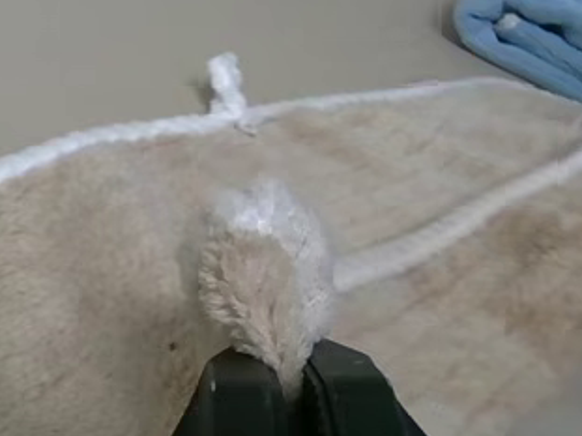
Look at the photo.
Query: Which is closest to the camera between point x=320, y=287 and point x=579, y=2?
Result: point x=320, y=287
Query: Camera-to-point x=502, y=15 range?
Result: 55.4 centimeters
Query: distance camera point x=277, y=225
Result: 9.6 centimeters
